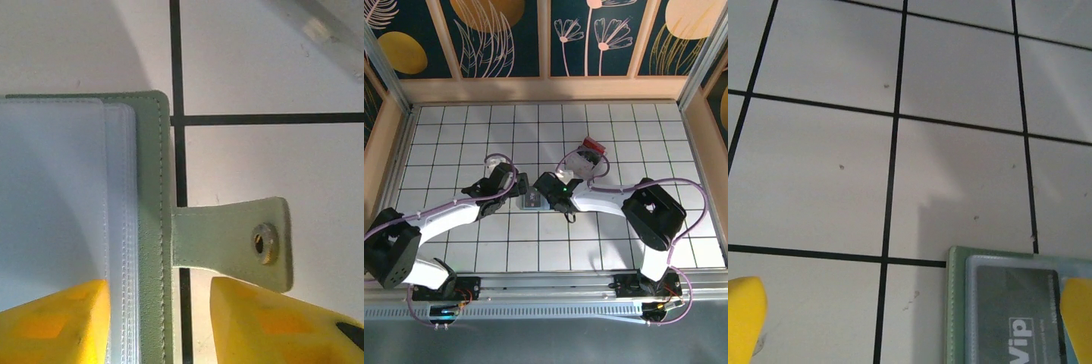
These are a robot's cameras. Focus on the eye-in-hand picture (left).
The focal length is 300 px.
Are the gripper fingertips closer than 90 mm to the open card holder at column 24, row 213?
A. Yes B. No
A.
